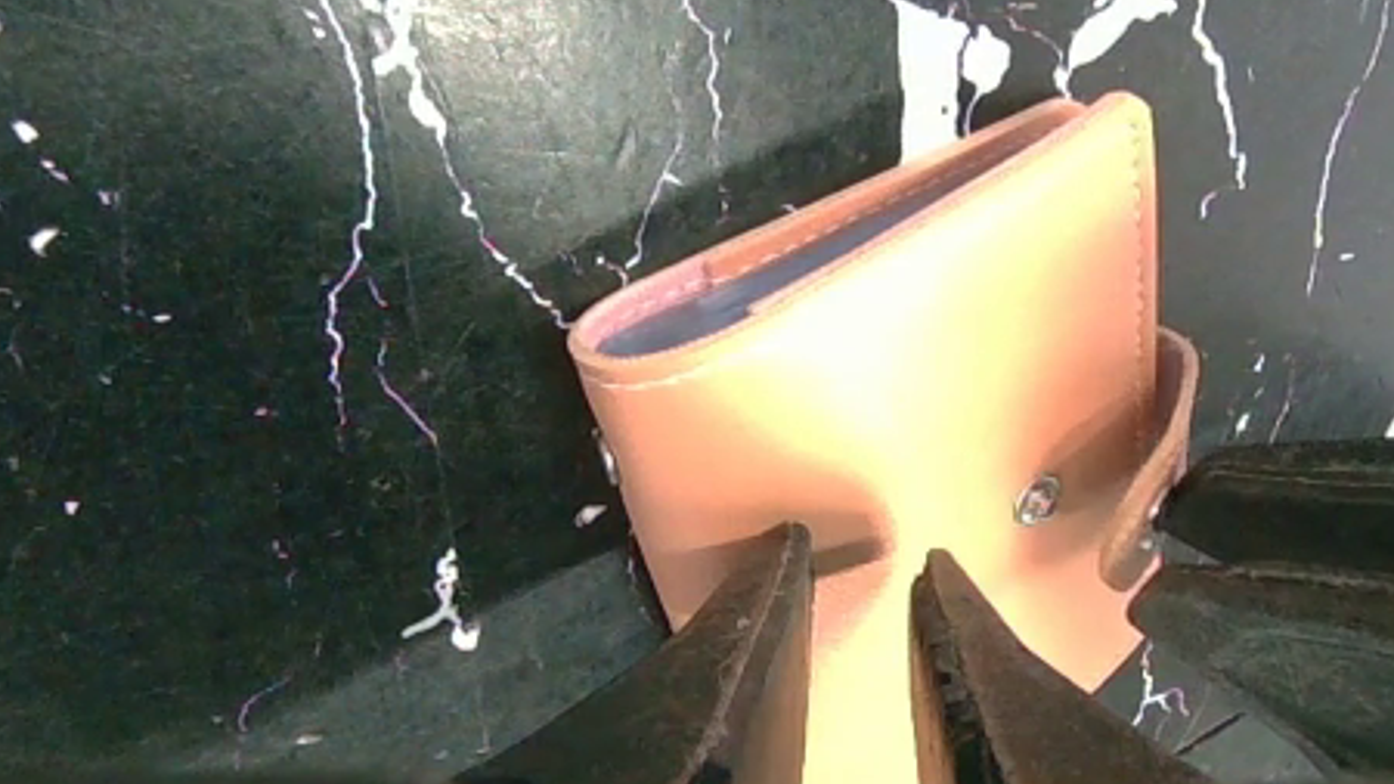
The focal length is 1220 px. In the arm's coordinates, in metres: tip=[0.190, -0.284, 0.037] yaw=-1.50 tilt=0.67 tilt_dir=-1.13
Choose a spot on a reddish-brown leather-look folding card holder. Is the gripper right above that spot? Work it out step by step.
Reddish-brown leather-look folding card holder: pixel (924, 364)
Spot straight below the gripper: (849, 560)
Error right in the picture: about 0.011 m
Error up in the picture: about 0.025 m
Picture right, in the arm's axes = (cos(yaw), sin(yaw)) = (cos(-1.50), sin(-1.50)) = (0.071, -0.997)
Picture up, in the arm's axes = (-sin(yaw), cos(yaw)) = (0.997, 0.071)
Move = error right * picture right + error up * picture up = 0.011 * (0.071, -0.997) + 0.025 * (0.997, 0.071) = (0.026, -0.009) m
Goal = tip + move = (0.190, -0.284) + (0.026, -0.009) = (0.216, -0.293) m
Distance to move = sqrt(0.026^2 + (-0.009)^2) = 0.028 m
Lined up (within 0.02 m)? 0.028 >= 0.02, so no
